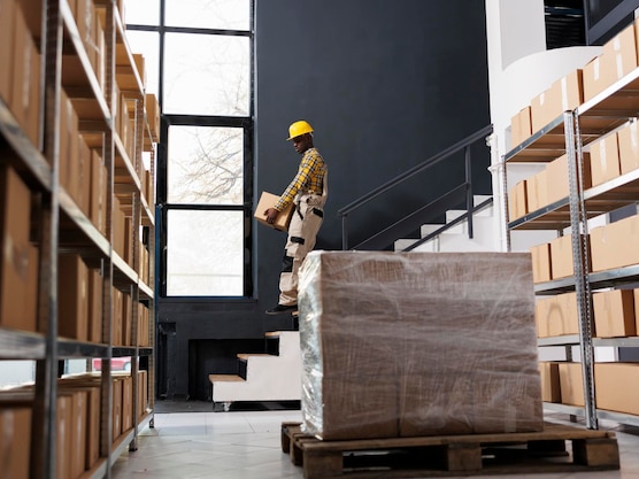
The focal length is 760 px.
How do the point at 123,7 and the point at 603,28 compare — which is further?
the point at 603,28

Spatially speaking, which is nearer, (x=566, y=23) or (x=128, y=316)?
(x=128, y=316)

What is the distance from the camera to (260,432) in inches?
195

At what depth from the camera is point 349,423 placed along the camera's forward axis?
3142mm

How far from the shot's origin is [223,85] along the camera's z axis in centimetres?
877

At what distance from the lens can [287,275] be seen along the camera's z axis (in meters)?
6.90

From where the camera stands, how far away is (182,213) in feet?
27.8

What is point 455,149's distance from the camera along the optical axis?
7992 mm

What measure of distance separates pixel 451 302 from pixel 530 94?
4.32 meters

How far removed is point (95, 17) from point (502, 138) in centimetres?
539

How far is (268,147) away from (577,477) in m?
6.02

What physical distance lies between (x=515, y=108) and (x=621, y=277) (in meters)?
3.39

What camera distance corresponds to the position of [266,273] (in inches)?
326

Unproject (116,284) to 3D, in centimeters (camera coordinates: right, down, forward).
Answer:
(-118, 26, 444)

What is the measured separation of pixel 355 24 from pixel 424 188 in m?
2.10

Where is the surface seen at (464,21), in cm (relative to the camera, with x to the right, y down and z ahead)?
(178, -268, 933)

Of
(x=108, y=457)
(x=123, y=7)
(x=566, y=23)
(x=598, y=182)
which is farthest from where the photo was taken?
(x=566, y=23)

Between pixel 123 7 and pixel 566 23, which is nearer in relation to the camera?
pixel 123 7

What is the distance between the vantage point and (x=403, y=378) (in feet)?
10.5

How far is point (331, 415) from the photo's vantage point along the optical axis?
313 centimetres

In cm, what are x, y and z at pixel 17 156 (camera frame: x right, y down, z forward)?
(-72, -20, 181)

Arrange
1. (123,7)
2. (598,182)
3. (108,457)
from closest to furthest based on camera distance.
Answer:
(108,457)
(123,7)
(598,182)

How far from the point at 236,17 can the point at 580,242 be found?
18.6 feet
